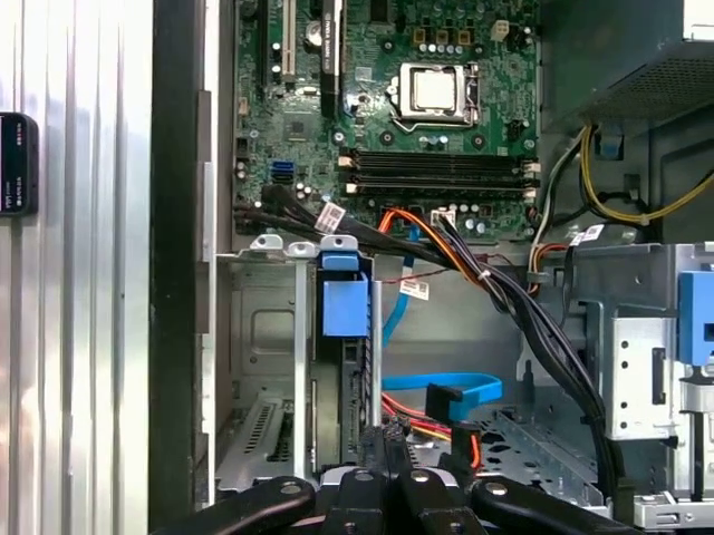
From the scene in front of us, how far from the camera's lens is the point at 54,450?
354mm

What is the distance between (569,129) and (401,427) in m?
0.313

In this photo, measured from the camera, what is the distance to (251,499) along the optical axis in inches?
3.98

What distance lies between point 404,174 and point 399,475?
26.8cm

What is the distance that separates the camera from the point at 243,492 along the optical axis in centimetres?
10.4

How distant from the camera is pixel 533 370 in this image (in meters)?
0.320

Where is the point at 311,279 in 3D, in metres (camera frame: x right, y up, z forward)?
(-0.021, -0.003, 0.217)

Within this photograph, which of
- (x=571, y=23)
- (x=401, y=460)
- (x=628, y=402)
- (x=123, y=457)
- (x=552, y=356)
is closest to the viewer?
(x=401, y=460)

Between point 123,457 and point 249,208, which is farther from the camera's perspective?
point 123,457

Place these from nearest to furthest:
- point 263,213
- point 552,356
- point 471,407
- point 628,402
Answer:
1. point 471,407
2. point 628,402
3. point 552,356
4. point 263,213

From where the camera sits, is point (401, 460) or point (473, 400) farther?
point (473, 400)

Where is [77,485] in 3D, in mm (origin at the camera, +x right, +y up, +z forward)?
(-226, -173, 356)

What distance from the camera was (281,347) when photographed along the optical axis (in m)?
0.361

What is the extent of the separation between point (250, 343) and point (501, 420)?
211 millimetres

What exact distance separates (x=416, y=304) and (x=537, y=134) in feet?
0.583

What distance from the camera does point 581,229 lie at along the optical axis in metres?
0.375

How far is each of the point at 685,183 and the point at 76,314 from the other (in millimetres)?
498

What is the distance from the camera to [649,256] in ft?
0.779

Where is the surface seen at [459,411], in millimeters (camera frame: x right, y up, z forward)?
(41, -55, 174)

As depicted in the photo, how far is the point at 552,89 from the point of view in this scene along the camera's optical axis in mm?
357

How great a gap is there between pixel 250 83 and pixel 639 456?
0.362 m

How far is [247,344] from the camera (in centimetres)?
35.8

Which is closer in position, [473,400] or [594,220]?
[473,400]
